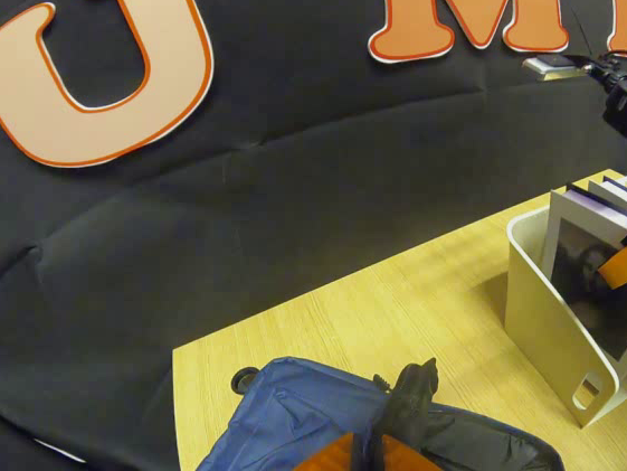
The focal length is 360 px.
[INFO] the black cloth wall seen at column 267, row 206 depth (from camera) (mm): 501
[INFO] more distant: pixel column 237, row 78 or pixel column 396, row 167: pixel column 396, row 167
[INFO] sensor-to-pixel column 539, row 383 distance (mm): 374
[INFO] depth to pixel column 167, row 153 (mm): 403
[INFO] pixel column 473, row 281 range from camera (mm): 559
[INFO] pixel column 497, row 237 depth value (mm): 627
